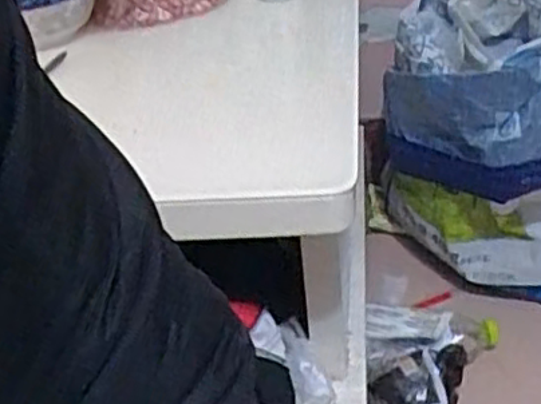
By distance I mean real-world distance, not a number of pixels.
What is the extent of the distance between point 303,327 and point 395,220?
433 millimetres

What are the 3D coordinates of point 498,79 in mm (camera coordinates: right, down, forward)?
(257, -138, 892)

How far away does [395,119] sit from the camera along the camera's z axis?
1.07 m

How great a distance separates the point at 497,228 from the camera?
1044 millimetres

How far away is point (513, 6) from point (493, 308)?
0.41 meters

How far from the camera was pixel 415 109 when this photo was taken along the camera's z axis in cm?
100.4

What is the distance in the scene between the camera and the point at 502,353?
1.03m

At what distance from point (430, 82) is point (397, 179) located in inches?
7.88

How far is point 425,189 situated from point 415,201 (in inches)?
1.32

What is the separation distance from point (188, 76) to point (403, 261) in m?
0.48

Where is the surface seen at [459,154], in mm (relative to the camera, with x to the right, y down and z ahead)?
(228, -57, 962)

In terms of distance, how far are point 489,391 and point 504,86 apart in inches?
14.68

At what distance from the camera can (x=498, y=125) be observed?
89.4cm

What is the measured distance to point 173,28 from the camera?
901 mm

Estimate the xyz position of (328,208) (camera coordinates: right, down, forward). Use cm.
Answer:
(4.3, 0.4, 59.6)

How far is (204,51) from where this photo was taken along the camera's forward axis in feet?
2.95

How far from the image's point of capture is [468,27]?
1.13 m

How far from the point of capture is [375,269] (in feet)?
4.02
